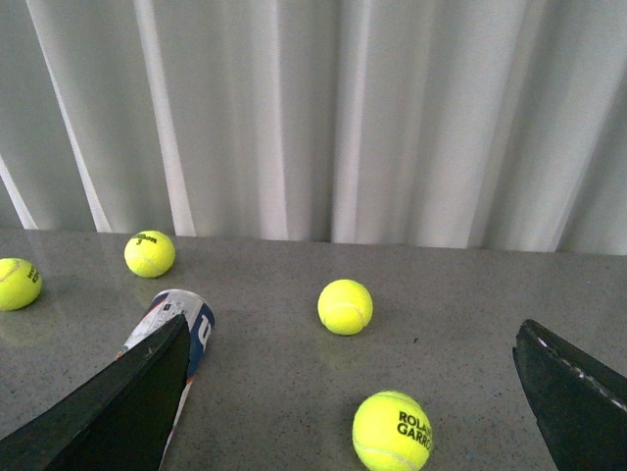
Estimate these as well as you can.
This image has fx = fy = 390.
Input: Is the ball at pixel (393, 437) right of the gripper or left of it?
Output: Measured against the claw, the ball at pixel (393, 437) lies right.
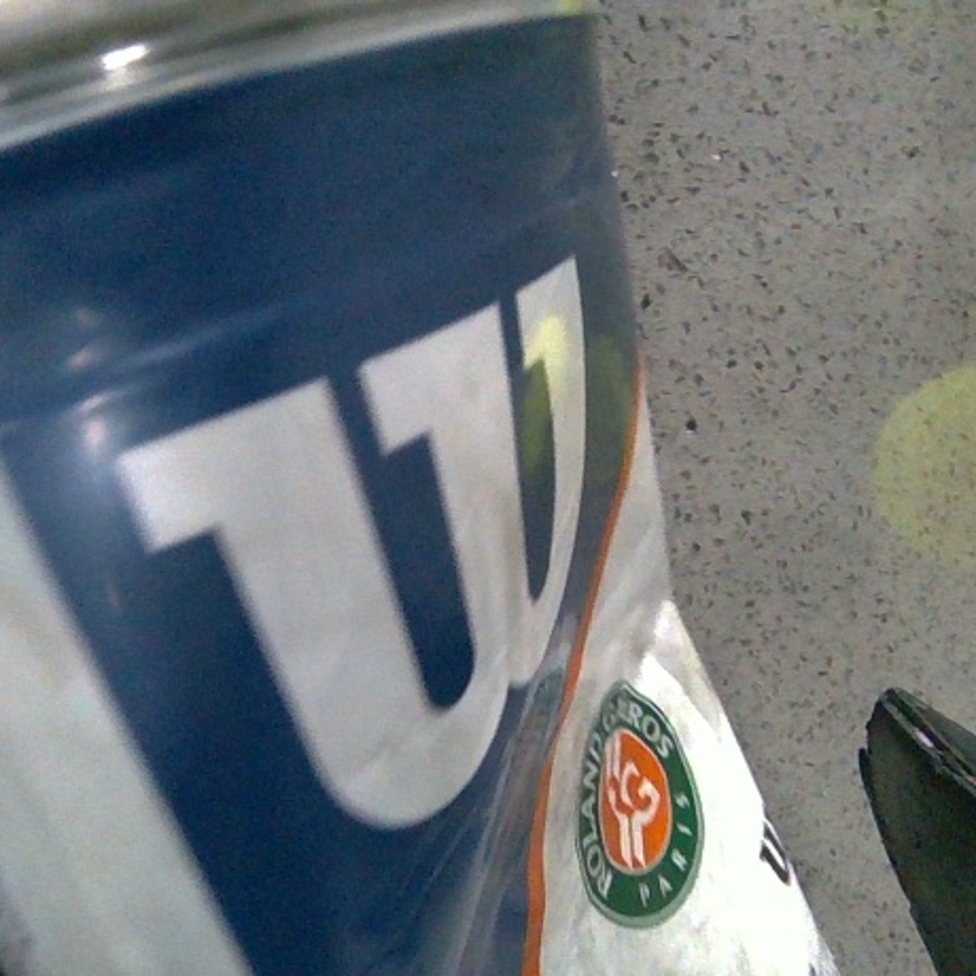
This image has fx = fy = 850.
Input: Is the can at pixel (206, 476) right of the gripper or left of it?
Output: Measured against the claw, the can at pixel (206, 476) lies left.
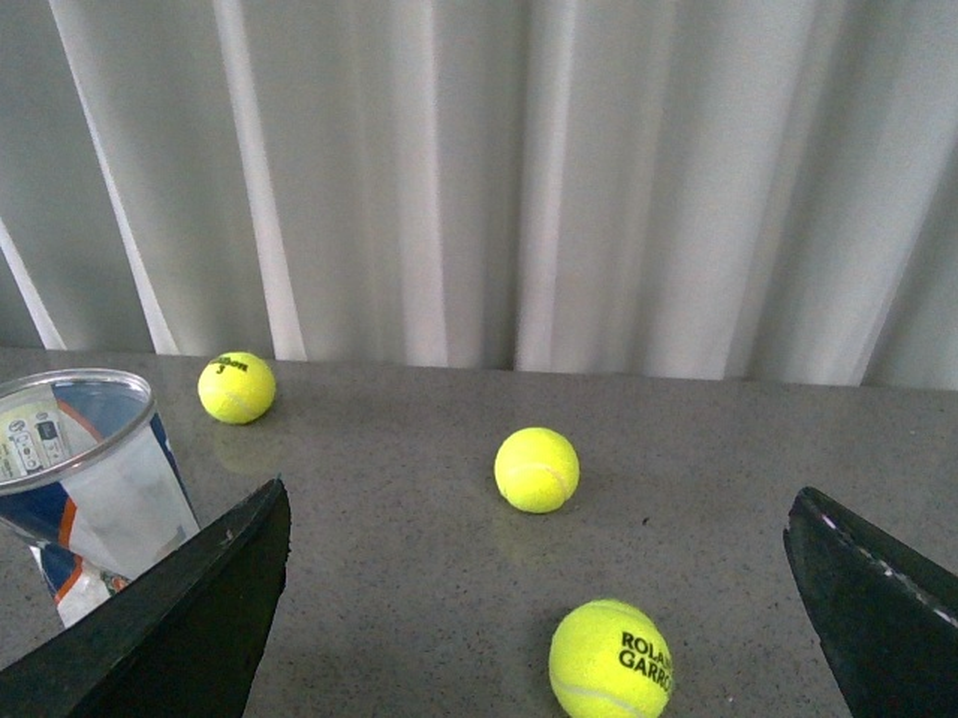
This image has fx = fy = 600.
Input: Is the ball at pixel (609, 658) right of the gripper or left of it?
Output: Measured against the claw, the ball at pixel (609, 658) lies right.
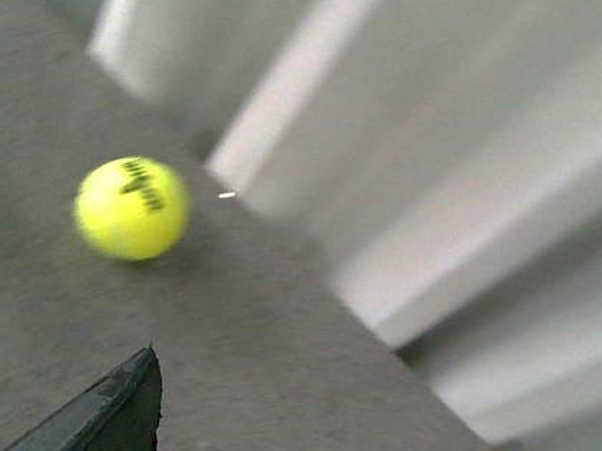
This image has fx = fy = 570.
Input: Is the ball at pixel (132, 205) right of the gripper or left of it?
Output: Measured against the claw, the ball at pixel (132, 205) lies left.
